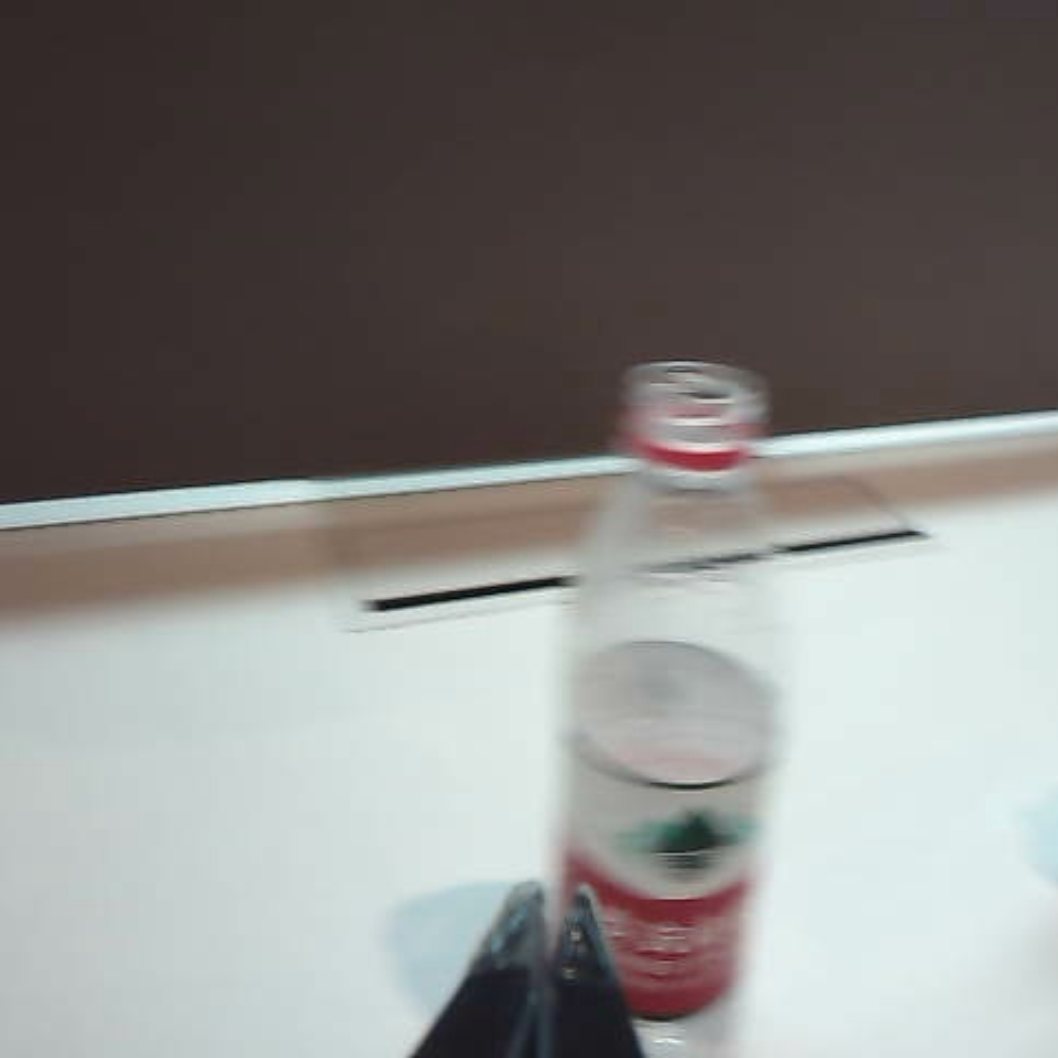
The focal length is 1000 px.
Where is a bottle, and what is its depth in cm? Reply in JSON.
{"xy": [668, 739], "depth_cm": 25.3}
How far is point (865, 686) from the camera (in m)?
0.525
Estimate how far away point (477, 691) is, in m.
0.494
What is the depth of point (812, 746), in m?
0.478
